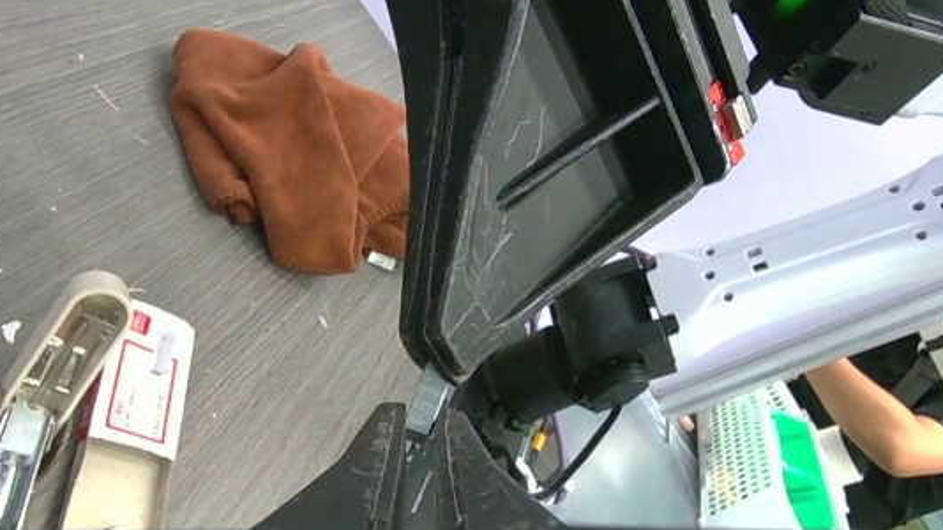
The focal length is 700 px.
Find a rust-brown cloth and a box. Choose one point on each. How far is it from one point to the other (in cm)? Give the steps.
Rust-brown cloth: pixel (294, 147), depth ≈ 40.8 cm
Box: pixel (136, 403), depth ≈ 29.2 cm
Gap across the image ≈ 14.7 cm
Depth gap = 40.8 - 29.2 = 11.6 cm
Total distance = √(gap across the image² + depth gap²) = √(14.7² + 11.6²) = 18.7 cm
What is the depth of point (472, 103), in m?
0.141
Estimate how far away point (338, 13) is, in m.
0.618
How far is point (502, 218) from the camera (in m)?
0.142
